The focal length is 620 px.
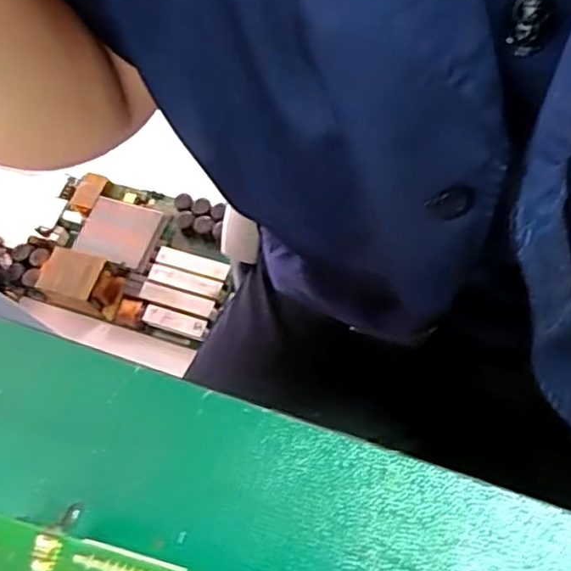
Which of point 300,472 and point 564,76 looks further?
point 300,472

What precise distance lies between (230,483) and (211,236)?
709 mm

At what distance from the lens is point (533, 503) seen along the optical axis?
0.236 m

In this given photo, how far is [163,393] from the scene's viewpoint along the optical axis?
27.4cm

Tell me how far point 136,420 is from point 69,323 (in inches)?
28.71

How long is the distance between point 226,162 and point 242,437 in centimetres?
13.2

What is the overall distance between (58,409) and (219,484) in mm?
79

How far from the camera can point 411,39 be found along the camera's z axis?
19.8 centimetres

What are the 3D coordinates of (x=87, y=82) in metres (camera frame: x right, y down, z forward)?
(-0.087, -0.090, 0.276)

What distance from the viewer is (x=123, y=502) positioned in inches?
10.20

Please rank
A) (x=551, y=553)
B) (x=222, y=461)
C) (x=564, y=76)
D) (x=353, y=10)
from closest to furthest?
(x=564, y=76) < (x=353, y=10) < (x=551, y=553) < (x=222, y=461)

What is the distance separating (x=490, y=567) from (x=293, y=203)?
0.179 m

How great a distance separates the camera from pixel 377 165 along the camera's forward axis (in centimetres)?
24.6

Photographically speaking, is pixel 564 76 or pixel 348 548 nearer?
pixel 564 76

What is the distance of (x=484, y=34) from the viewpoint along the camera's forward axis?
0.193m

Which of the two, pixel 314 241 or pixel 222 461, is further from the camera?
pixel 314 241

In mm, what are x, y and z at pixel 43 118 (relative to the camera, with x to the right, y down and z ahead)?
(-98, -68, 255)

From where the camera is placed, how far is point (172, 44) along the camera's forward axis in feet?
0.830

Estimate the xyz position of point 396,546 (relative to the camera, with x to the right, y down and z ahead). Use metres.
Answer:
(0.042, 0.097, 0.238)

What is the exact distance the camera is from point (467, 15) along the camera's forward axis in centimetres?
18.9

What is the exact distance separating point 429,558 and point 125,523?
11.8 cm

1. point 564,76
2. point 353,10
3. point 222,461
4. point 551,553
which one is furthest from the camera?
point 222,461

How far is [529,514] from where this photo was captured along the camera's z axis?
0.235m
